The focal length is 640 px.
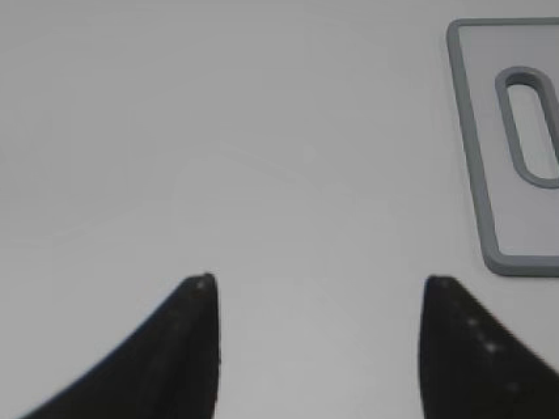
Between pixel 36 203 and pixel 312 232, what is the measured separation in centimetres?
18.6

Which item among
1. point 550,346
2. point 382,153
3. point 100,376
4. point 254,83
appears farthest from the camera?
point 254,83

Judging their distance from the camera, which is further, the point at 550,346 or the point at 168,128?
the point at 168,128

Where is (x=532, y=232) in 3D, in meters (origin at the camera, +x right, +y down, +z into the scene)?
(0.154, 0.014, 0.390)

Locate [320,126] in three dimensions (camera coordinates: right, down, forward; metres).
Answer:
(0.029, -0.060, 0.460)

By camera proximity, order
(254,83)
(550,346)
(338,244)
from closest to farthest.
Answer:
(550,346) < (338,244) < (254,83)

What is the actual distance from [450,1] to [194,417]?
1.617 feet

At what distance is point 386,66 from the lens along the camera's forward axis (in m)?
0.490

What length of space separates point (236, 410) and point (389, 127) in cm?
21.8

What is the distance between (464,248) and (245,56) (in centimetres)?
23.3

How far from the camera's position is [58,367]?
0.373 metres

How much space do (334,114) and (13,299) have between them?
0.242 m

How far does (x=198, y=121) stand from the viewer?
472mm

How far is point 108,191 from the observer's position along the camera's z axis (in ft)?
1.445

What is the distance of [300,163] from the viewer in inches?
17.39

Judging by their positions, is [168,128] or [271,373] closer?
[271,373]

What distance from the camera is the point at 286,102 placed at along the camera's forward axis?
18.76 inches

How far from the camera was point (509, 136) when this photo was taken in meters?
0.434

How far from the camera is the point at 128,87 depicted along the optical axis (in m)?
0.498

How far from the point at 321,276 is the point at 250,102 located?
0.515 feet

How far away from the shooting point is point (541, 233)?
389 mm

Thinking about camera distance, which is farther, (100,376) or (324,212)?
(324,212)

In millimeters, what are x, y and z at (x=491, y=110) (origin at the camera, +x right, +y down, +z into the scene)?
(151, -70, 449)
